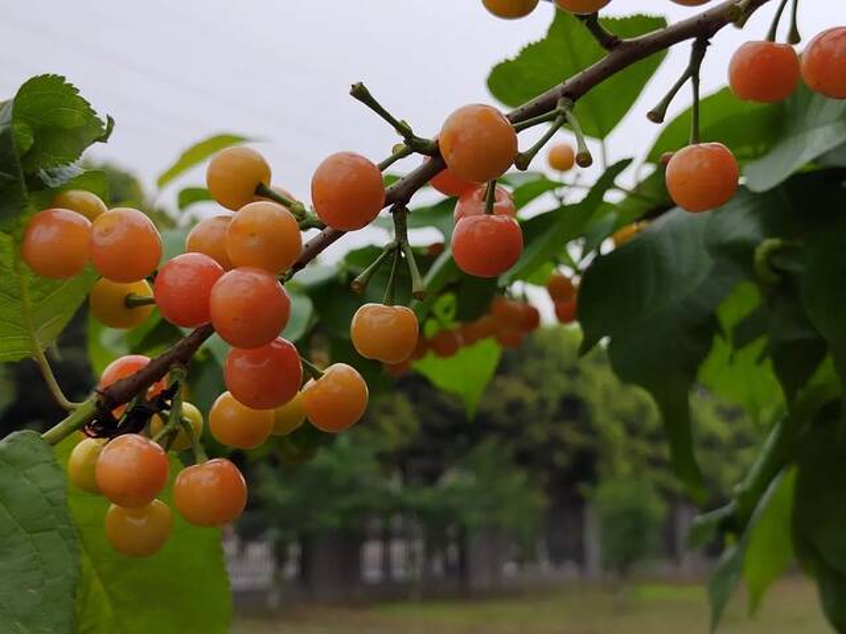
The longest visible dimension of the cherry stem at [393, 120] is 2 cm.
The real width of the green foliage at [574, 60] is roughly 3 cm.
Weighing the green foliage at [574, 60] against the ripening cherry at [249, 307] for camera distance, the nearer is the ripening cherry.
